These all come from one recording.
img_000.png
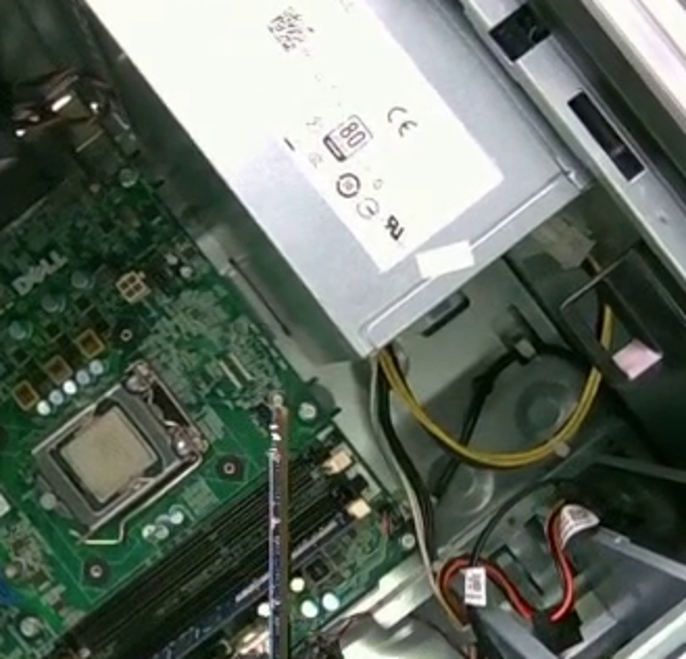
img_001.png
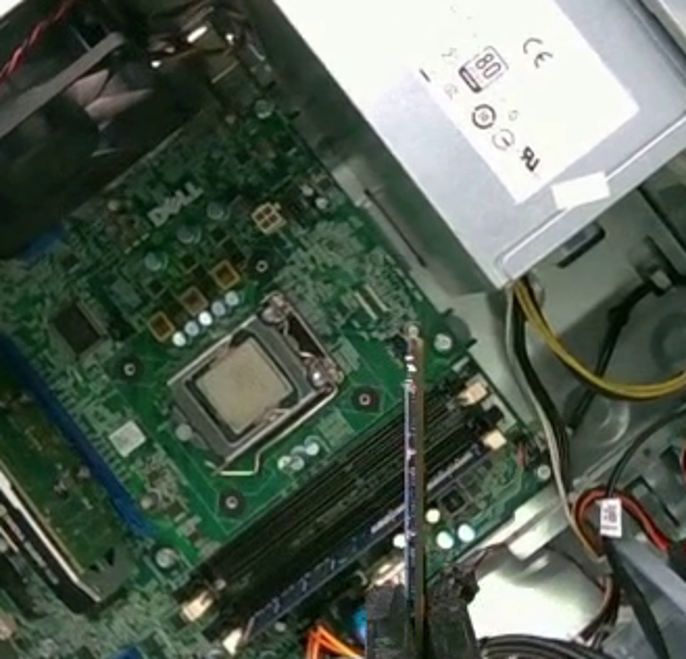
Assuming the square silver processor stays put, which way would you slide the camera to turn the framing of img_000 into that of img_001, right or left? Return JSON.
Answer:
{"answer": "left"}
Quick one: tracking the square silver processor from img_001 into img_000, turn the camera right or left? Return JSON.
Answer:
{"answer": "left"}
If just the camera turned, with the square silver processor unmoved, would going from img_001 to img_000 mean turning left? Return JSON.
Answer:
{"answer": "no"}
